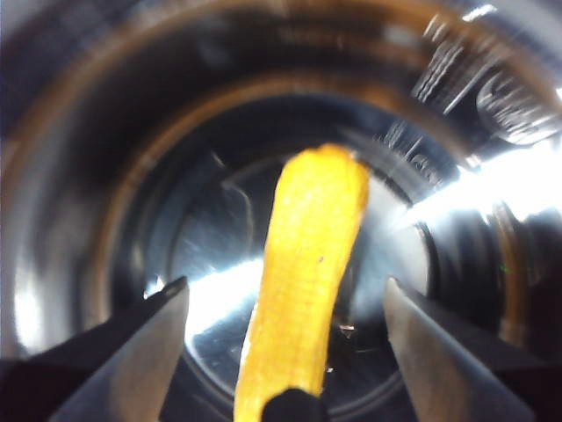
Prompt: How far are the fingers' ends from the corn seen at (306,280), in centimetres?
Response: Around 2cm, I'd say.

